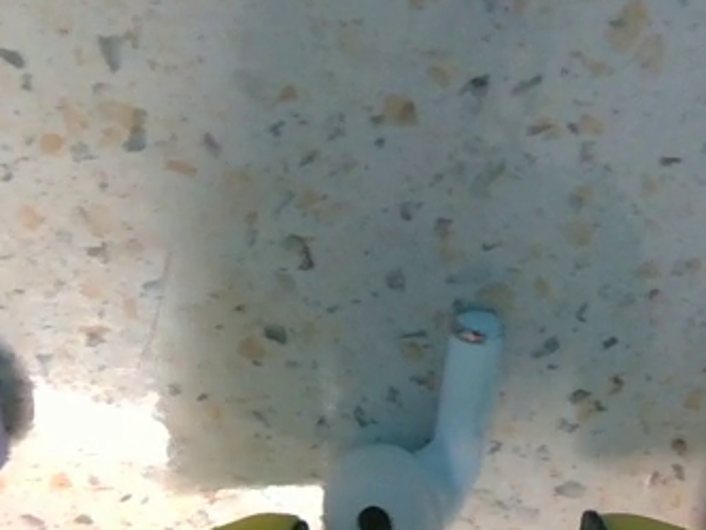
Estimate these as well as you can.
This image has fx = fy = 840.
Q: What is the distance between the camera and the spot at pixel (517, 273)? (Unit: inches) Format: JSON
A: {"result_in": 3.8}
Q: Could you estimate how far the spot at pixel (215, 288) is from the camera? (Unit: inches) Format: JSON
A: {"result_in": 3.8}
Q: Any idea how far the spot at pixel (419, 258) is from the spot at pixel (534, 390)? (Unit: inches) Format: JSON
A: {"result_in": 0.9}
Q: Where along the depth axis is the spot at pixel (419, 258), counting from the camera? (Unit: inches) Format: JSON
A: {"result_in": 3.8}
Q: What distance separates the spot at pixel (215, 288) from the spot at pixel (519, 18)? (Unit: inches) Format: JSON
A: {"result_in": 1.8}
